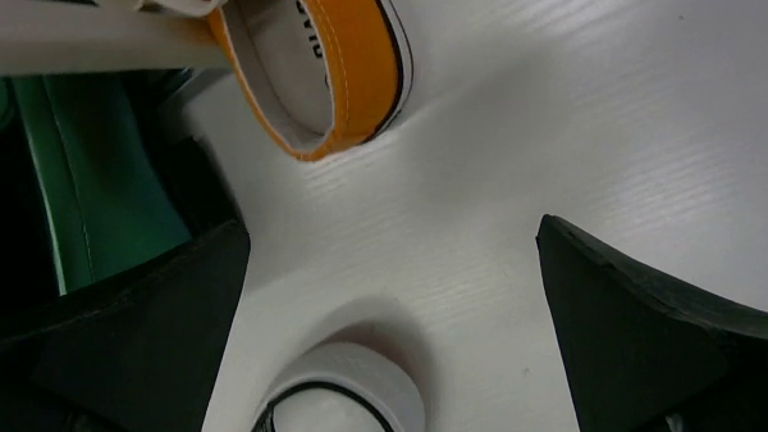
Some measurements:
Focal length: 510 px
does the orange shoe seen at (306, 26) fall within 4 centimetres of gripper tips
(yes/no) no
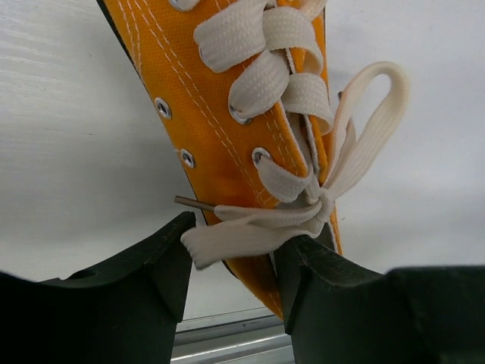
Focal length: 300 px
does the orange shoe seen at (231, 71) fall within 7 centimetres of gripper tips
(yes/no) no
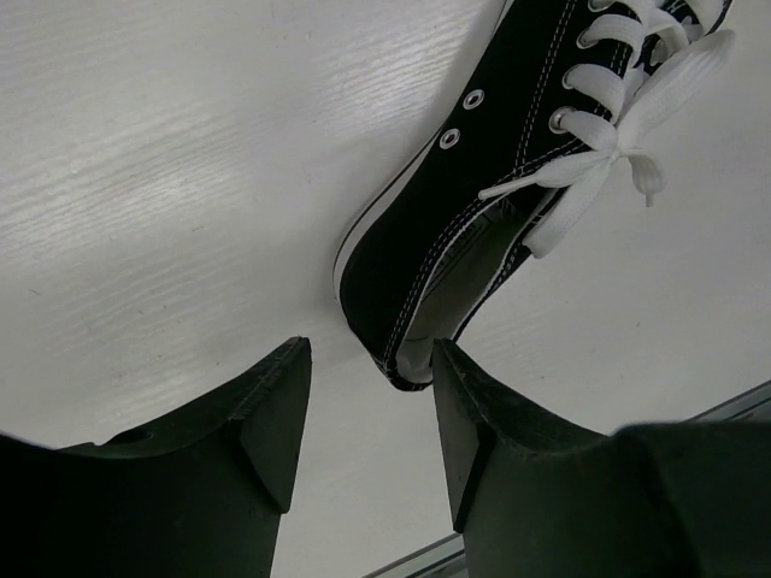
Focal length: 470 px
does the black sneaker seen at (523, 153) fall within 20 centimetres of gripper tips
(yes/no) yes
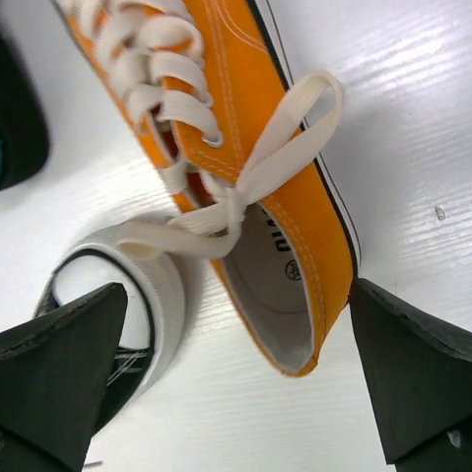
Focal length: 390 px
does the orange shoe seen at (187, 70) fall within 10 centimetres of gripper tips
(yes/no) yes
